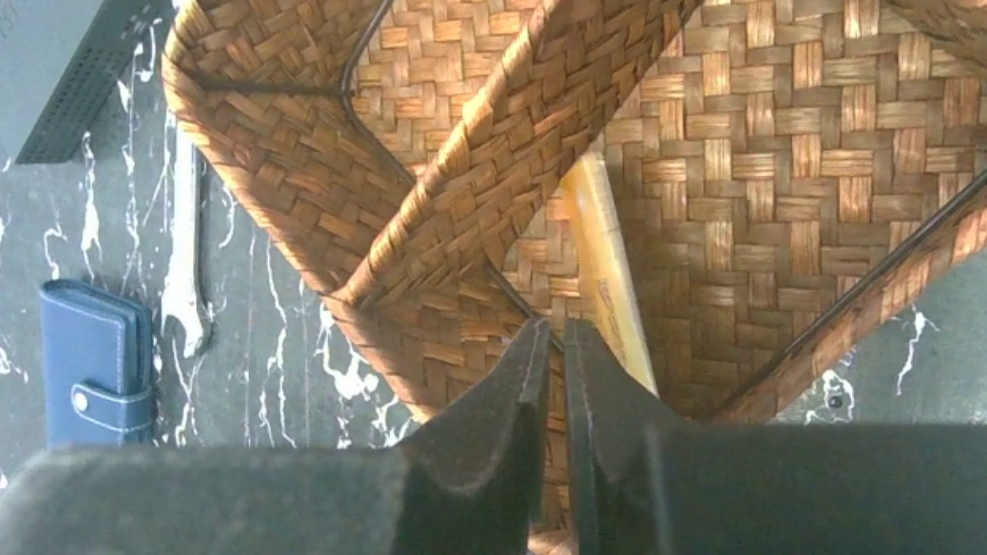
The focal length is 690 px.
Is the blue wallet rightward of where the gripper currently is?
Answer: no
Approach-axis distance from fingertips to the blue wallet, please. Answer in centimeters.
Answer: 11.4
